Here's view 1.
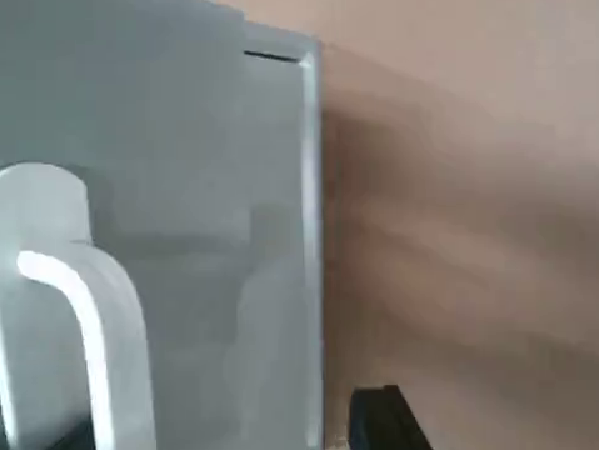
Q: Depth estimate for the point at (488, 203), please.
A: 301 millimetres
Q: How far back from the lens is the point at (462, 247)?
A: 314 millimetres
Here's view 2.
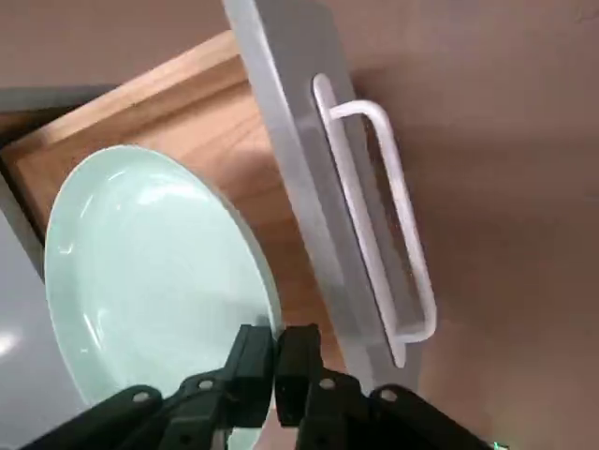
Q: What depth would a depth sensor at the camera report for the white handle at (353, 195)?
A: 224 millimetres
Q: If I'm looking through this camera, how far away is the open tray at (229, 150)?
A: 352 millimetres
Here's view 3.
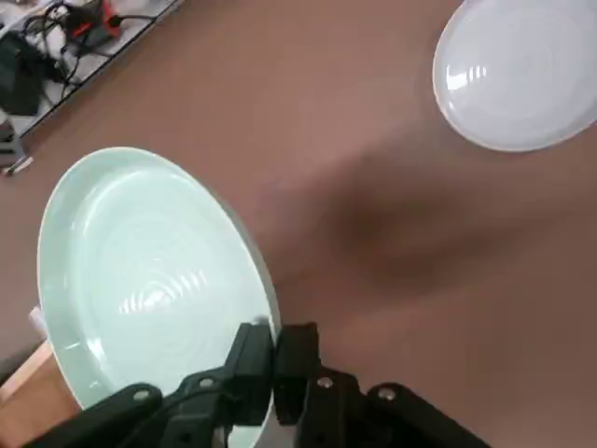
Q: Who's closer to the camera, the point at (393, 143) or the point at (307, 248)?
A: The point at (393, 143)
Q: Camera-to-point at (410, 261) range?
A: 480 millimetres
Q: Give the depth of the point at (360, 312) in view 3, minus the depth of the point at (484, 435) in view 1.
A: 198 millimetres
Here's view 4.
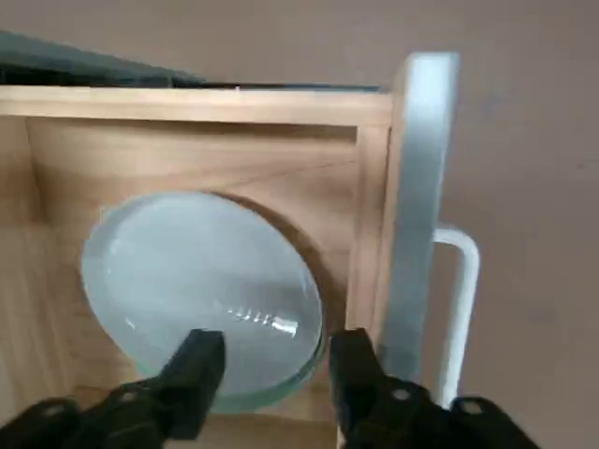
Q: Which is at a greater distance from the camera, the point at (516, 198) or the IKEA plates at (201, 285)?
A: The point at (516, 198)
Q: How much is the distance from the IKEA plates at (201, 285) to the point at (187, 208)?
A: 62 millimetres
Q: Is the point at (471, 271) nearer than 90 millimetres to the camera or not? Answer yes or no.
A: No
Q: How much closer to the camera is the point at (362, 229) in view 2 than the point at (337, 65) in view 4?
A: 172 millimetres
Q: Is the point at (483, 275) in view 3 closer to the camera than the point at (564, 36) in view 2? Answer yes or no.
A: No
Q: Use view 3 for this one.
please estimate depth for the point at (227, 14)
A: 499 millimetres
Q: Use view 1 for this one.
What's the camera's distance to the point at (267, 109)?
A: 308 millimetres
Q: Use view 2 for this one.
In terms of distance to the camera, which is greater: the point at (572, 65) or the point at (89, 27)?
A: The point at (89, 27)
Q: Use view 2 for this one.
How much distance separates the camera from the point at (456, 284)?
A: 492 millimetres
